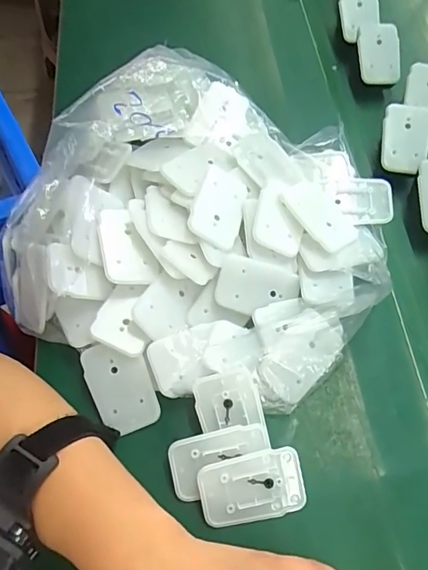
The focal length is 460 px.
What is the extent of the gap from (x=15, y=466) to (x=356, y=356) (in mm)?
248

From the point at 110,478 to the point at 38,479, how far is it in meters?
0.04

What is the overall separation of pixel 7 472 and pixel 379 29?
1.716 feet

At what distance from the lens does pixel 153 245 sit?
0.36 m

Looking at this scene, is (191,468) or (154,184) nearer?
(191,468)

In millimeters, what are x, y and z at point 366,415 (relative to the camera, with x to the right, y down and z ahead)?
(114, 98, 338)

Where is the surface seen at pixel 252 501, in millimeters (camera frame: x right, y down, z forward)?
(26, 146, 303)

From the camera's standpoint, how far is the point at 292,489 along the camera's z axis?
0.996 feet

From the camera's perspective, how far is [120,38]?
0.75 metres

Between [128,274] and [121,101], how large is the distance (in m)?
0.15

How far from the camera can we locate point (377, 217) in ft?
1.31

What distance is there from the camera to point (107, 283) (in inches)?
14.26

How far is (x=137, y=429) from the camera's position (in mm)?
334

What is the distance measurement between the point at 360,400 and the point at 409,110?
27.3cm

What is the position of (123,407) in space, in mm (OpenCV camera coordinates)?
(-67, 90, 337)

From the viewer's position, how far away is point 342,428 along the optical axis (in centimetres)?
33.1

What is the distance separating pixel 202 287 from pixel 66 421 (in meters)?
0.14

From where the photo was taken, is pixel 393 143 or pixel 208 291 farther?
pixel 393 143

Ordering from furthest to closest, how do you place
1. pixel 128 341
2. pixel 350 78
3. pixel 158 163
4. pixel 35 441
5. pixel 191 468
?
pixel 350 78
pixel 158 163
pixel 128 341
pixel 191 468
pixel 35 441

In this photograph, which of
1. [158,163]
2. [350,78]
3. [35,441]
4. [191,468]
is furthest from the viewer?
[350,78]

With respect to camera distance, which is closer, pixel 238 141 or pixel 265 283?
pixel 265 283

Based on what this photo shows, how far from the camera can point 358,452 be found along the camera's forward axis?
0.32 m

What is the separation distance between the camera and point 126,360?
34.2cm
